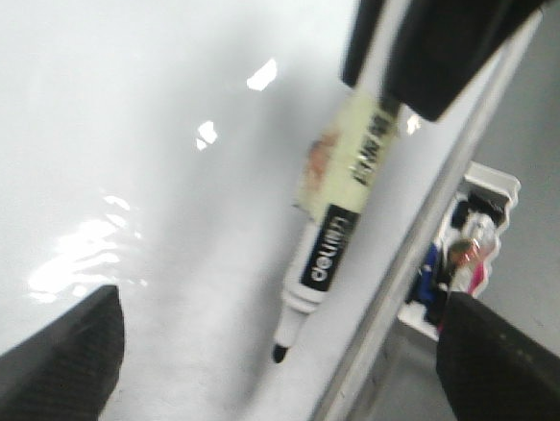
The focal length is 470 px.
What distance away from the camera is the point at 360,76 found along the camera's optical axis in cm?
13.0

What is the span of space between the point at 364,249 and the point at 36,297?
0.175 meters

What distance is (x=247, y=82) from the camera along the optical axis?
9.92 inches

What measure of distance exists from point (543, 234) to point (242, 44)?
1357mm

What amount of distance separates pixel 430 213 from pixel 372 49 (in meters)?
0.214

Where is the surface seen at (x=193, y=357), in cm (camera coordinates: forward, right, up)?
(21.3, -3.8, -6.4)

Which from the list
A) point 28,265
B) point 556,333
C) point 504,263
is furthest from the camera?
point 504,263

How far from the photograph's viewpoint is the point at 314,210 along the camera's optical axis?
14.1 centimetres

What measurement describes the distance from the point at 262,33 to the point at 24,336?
0.188 meters

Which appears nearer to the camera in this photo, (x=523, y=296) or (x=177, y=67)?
(x=177, y=67)

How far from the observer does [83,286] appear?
193 millimetres

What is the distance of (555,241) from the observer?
1348 millimetres

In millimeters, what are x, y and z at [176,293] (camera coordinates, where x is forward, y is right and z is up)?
(213, -46, -37)

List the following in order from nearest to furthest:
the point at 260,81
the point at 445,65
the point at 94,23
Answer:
1. the point at 445,65
2. the point at 94,23
3. the point at 260,81

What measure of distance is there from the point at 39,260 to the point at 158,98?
0.088 meters

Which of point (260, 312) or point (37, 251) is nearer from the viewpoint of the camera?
point (37, 251)

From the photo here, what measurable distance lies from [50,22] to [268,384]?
0.189m

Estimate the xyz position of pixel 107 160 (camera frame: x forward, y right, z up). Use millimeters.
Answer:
(205, -75, 22)

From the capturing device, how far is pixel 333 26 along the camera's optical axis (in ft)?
0.966

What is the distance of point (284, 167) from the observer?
256 mm

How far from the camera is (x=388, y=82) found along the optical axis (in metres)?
0.122

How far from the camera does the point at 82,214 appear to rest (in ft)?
0.643

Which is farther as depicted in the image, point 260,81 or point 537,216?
point 537,216
